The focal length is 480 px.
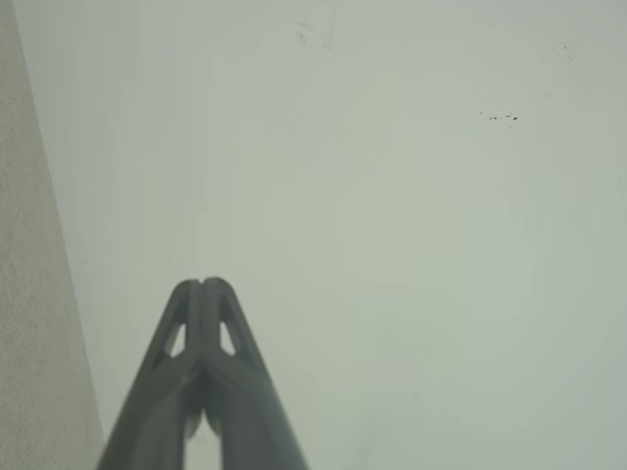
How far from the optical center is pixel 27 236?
30.9 centimetres

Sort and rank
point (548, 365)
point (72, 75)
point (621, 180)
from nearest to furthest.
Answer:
point (72, 75) < point (621, 180) < point (548, 365)

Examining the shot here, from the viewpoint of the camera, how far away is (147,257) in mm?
657

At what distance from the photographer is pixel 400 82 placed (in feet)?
1.981

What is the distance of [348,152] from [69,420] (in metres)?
0.453

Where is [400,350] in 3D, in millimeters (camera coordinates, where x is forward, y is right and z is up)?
(850, 146, -199)

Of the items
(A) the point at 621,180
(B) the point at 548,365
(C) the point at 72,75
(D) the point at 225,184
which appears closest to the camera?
(C) the point at 72,75

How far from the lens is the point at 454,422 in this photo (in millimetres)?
978

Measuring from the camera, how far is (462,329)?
84.6cm

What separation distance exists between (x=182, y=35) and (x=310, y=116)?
0.180 metres

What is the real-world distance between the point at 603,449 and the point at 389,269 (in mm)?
658

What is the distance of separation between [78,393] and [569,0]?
67.6 cm

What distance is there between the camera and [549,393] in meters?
0.975

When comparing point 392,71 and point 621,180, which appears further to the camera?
point 621,180

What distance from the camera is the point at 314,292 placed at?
0.750 metres

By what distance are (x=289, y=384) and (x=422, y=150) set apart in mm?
460

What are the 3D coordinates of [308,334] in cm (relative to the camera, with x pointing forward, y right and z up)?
(79.6, -1.0, -16.6)

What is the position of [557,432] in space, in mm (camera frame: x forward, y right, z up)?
(1033, 488, -401)

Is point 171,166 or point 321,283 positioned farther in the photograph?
point 321,283

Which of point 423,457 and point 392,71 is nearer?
point 392,71

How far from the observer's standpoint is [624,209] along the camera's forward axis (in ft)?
2.510

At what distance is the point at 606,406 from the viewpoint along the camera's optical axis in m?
1.028

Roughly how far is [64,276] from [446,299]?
0.598 metres
